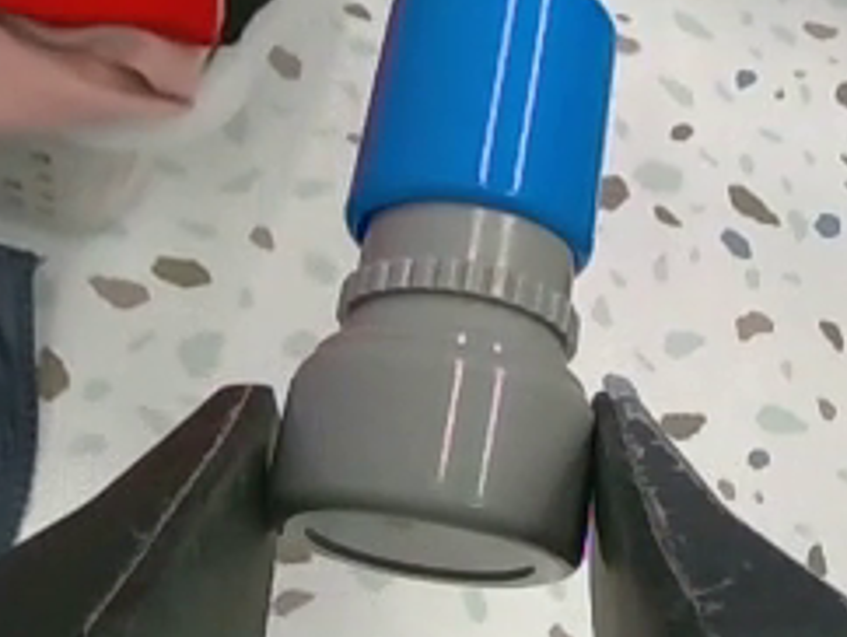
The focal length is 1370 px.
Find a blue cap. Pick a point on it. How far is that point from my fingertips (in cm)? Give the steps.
Where the fingertips would meet: at (429, 419), depth ≈ 14.8 cm
Blue cap: at (495, 75), depth ≈ 14.8 cm
Ahead = object depth − fingertip depth = 14.8 − 14.8 = 0.0 cm
Right of the fingertips ≈ 0.7 cm
Down from the fingertips ≈ -3.7 cm
Total distance = √(ahead² + right² + down²) = √(0.0² + 0.7² + (-3.7)²) = 3.8 cm
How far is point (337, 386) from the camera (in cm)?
13.2
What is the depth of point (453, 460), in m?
0.126
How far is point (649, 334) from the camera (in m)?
0.529
